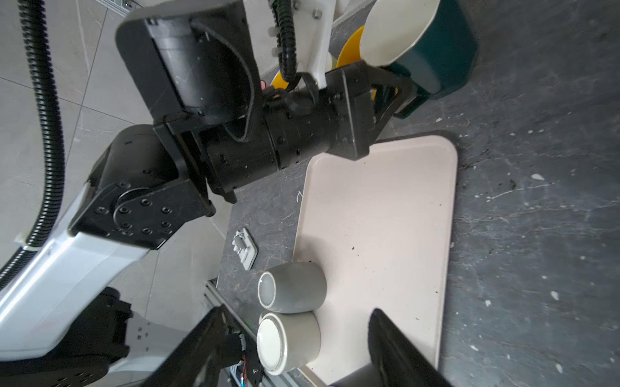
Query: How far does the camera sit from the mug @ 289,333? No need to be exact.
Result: 34 centimetres.
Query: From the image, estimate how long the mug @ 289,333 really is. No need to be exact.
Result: Probably 11 centimetres.
